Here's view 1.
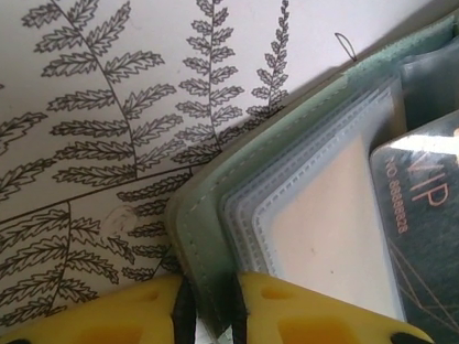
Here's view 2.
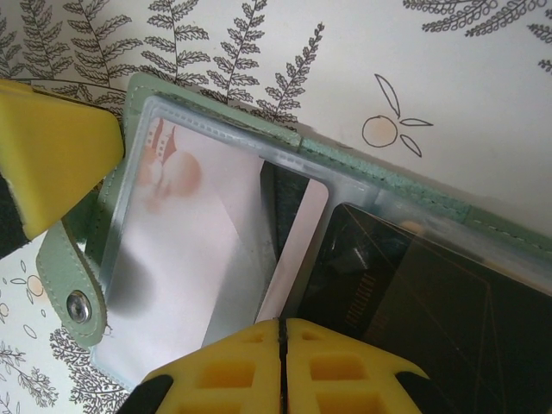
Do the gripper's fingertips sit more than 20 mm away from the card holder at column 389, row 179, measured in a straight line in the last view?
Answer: yes
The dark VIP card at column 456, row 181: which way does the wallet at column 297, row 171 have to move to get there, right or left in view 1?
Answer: right
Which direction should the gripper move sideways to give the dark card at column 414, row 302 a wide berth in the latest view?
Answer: left
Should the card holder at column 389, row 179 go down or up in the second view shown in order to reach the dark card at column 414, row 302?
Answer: down
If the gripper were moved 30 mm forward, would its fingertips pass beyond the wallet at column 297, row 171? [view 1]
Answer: yes
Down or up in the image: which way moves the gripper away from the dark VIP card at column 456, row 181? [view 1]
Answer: down
